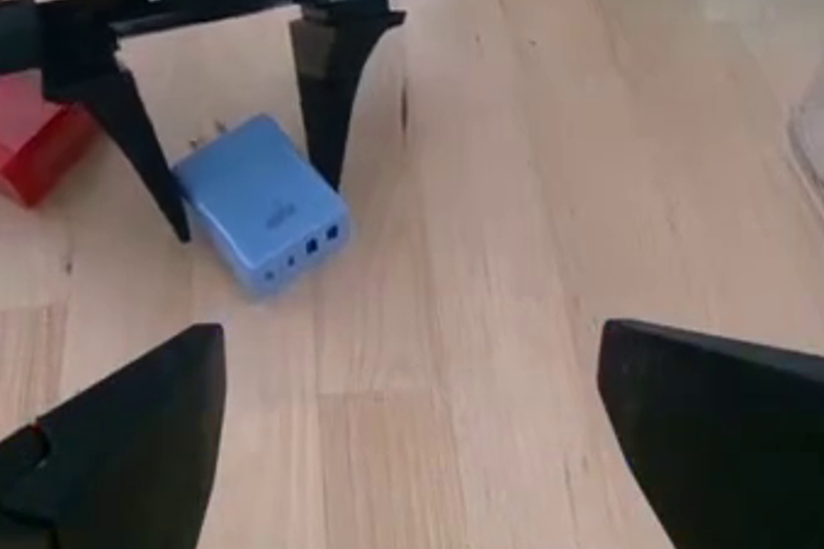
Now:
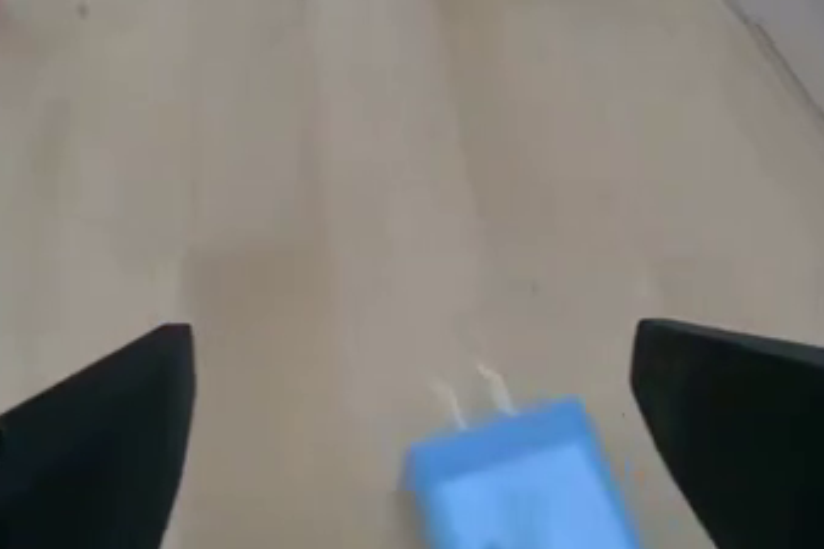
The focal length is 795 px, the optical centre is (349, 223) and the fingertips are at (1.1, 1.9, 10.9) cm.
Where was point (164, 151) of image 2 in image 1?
[289, 295]
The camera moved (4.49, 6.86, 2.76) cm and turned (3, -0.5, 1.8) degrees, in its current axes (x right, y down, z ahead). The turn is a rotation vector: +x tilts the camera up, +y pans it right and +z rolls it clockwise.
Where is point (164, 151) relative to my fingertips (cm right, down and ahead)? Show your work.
Match in image 1: (289, 295)
Lens distortion: small
Corrected for the turn = (289, 295) rotated by (-3, 0.5, -1.8) degrees = (299, 339)
Disparity in y = 339 - 151 = 188 px
Pixels from centre = 339 - 223 = 116 px
Depth = (focal length × move down - pixels from centre × move ahead) / disparity = (795 × 6.86 - 116 × 2.76) / 188 = (5453.7 - 320.16) / 188 = 5133.54 / 188 = 27.3 cm
Right of the camera = (x - centre x) × depth / focal length = (164 - 349) × 27.3 / 795 = -6.4 cm
Down from the camera = (y - centre y) × depth / focal length = (151 - 223) × 27.3 / 795 = -2.5 cm
From the fingertips = (right, down, depth) - fingertips = (-6.4, -2.5, 27.3) - (1.1, 1.9, 10.9) = (-7.5, -4.4, 16.4) cm
Would the fingertips close on that exact spot? no
